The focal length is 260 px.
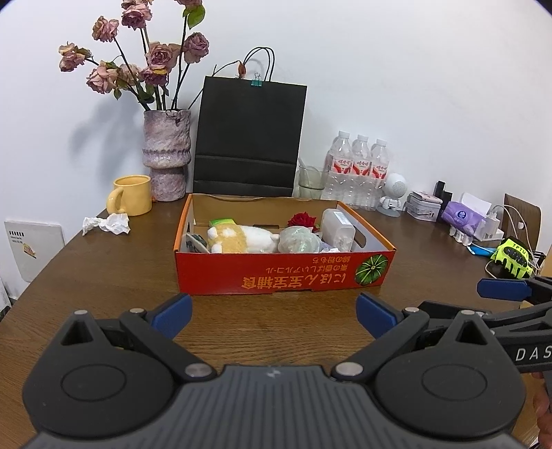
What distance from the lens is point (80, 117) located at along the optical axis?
1.924 ft

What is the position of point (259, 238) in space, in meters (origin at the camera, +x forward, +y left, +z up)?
(0.420, 0.026, -0.011)

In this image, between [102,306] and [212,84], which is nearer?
[102,306]

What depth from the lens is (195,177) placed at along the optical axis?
1.994 feet

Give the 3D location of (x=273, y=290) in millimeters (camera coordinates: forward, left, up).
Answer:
(356, 2, -82)

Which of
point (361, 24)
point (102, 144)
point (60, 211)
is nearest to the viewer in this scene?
point (361, 24)

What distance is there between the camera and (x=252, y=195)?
0.646 m

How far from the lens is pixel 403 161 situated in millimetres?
763

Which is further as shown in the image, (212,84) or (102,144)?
(102,144)

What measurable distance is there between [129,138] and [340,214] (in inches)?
24.83

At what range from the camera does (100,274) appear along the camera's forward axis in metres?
0.335

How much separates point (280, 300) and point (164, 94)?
1.670 ft

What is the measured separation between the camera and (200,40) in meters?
0.425

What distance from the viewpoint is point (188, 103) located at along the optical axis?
62.5cm

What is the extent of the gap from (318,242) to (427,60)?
768 millimetres

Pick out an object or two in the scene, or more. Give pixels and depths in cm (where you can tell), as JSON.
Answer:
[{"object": "pale green crinkly ball", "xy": [298, 240], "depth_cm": 38.6}, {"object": "red fabric rose", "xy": [303, 220]}, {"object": "crumpled white tissue", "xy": [107, 223], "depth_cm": 45.3}, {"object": "dark brown wooden table", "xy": [103, 276], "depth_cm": 33.2}, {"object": "clear plastic tub", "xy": [338, 229]}, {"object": "yellow ceramic mug", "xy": [133, 194], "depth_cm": 51.3}]

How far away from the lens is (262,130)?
58.4 cm

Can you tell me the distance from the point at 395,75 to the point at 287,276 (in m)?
0.716
